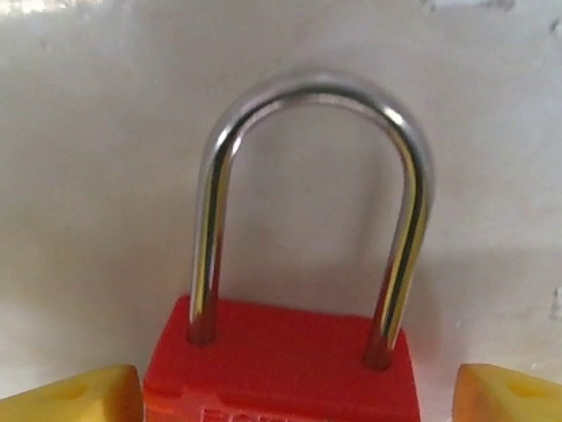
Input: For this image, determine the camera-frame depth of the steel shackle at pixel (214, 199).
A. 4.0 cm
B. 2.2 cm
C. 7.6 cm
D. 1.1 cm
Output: C. 7.6 cm
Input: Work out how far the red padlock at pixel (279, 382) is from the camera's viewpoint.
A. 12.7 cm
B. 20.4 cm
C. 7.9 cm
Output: C. 7.9 cm
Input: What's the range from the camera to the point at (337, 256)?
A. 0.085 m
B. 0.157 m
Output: A. 0.085 m
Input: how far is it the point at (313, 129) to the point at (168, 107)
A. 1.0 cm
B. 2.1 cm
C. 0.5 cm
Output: B. 2.1 cm
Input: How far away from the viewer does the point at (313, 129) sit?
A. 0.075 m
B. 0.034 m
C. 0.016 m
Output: A. 0.075 m
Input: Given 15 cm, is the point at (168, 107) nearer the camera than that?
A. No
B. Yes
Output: B. Yes
